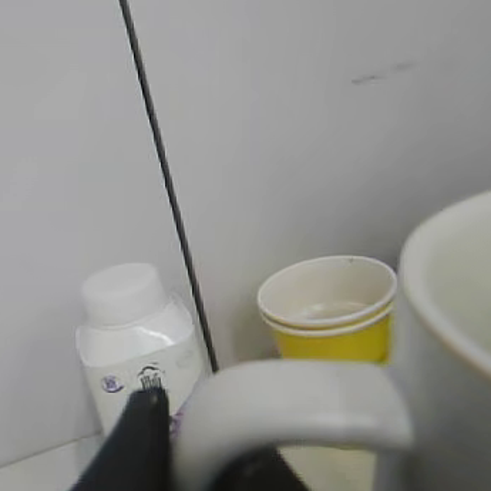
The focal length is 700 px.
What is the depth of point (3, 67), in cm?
36.3
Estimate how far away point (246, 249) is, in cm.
43.4
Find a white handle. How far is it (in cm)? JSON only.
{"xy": [256, 406], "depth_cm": 8.6}
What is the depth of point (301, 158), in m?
0.424
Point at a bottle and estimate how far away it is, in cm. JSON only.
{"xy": [135, 342], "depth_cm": 32.8}
